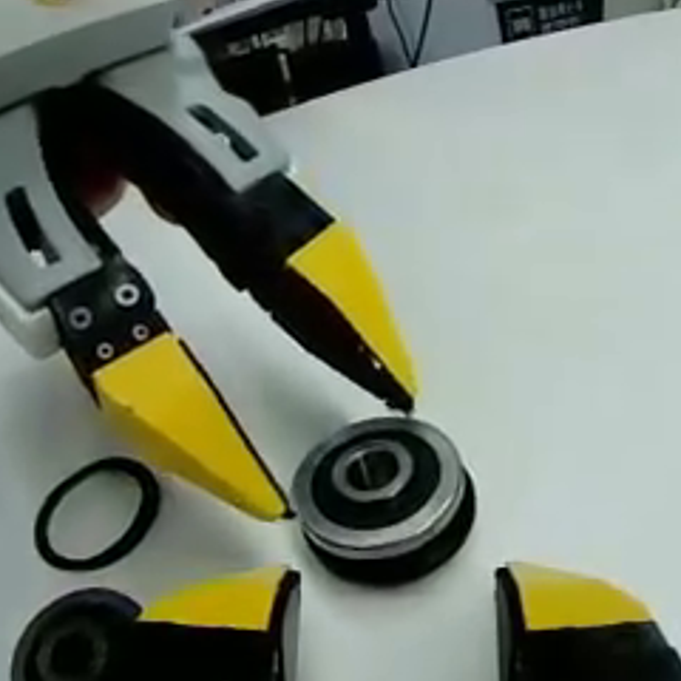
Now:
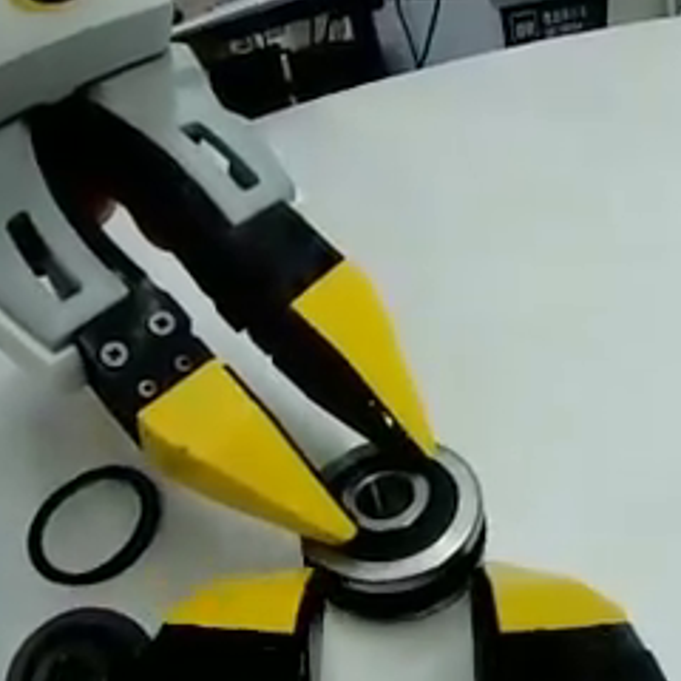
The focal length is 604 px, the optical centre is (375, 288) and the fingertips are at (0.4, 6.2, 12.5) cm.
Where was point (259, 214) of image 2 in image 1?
[259, 182]
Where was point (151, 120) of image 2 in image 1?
[158, 102]
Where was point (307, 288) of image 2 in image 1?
[303, 245]
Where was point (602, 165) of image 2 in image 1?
[591, 157]
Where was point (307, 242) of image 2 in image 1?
[302, 208]
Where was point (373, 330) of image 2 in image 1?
[362, 285]
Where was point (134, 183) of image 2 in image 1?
[142, 158]
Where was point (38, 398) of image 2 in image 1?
[45, 391]
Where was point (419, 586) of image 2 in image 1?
[403, 552]
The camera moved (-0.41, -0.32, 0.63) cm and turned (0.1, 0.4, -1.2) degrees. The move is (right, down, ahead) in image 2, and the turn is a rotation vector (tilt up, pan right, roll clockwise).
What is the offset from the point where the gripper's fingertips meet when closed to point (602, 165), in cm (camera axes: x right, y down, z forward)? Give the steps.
In image 1: (591, 157)
Lens distortion: too large to triangulate
Depth ≈ 31.3 cm
Right of the camera ≈ 12.6 cm
Down from the camera ≈ -6.8 cm
From the fingertips = (right, down, depth) - fingertips = (12.6, -6.8, 31.3) - (0.4, 6.2, 12.5) = (12.2, -13.0, 18.8) cm
Would the fingertips close on that exact spot? no
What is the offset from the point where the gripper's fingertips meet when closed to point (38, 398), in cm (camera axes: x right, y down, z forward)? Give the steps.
In image 1: (45, 391)
Lens distortion: too large to triangulate
Depth ≈ 22.0 cm
Right of the camera ≈ -14.0 cm
Down from the camera ≈ 4.6 cm
From the fingertips = (right, down, depth) - fingertips = (-14.0, 4.6, 22.0) - (0.4, 6.2, 12.5) = (-14.4, -1.6, 9.5) cm
Would the fingertips close on that exact spot? no
